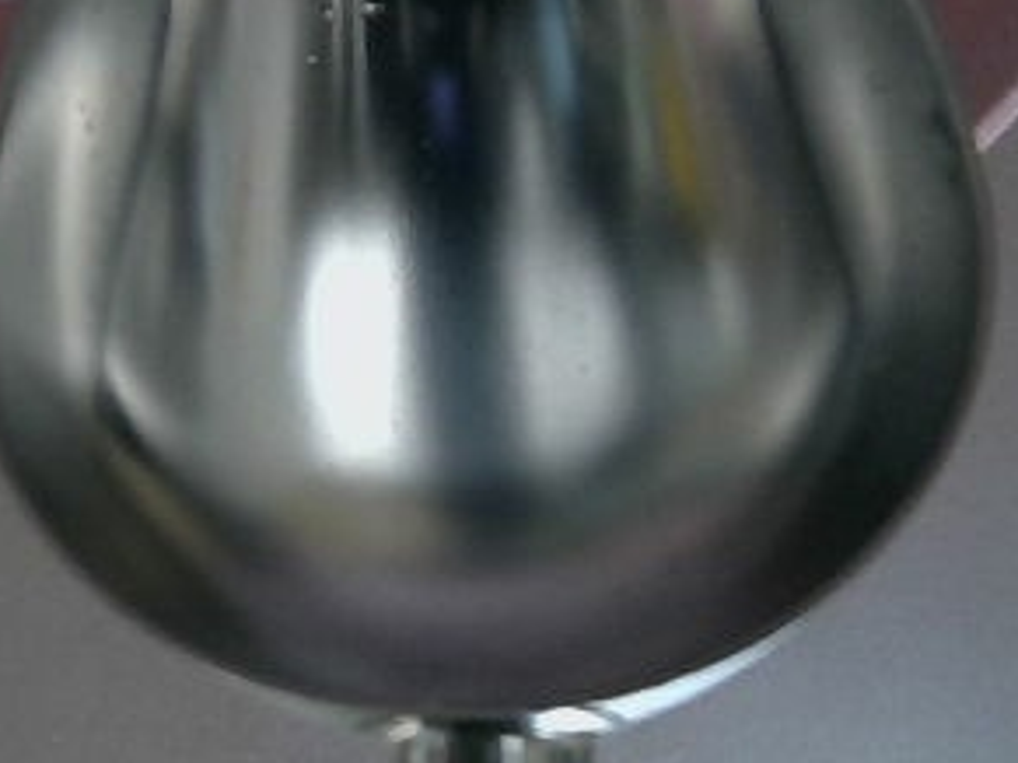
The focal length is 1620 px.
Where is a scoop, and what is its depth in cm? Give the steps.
Position in the image: (474, 323)
Opposite edges: (22, 489), (914, 489)
Apparent size = 914 - 22 = 892 px
Real size: about 7.3 cm
Depth = focal length * real size / apparent size = 1620 * 7.3 / 892 = 13.3 cm
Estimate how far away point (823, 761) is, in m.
0.389
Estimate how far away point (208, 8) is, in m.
0.140
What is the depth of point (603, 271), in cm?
12.6
